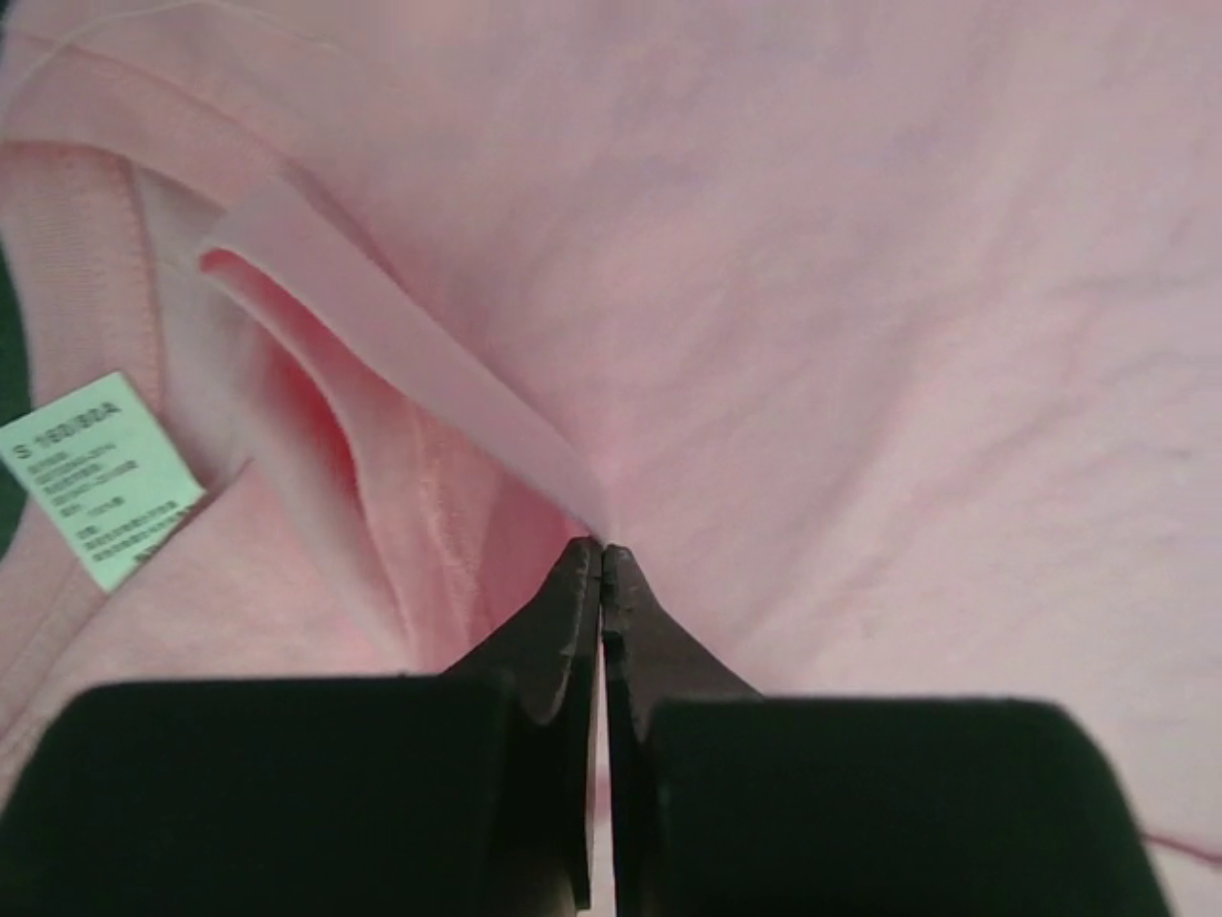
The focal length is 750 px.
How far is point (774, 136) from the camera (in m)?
0.172
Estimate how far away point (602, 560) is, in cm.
13.2
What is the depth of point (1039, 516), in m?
0.226
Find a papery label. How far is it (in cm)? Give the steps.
Position in the image: (100, 478)
Opposite edges: (51, 404), (159, 543)
Apparent span = √((159 - 51)² + (543 - 404)²) = 176 px
True span ≈ 3.6 cm
Distance = focal length · true span / apparent span = 750 · 3.6 / 176 = 15.3 cm
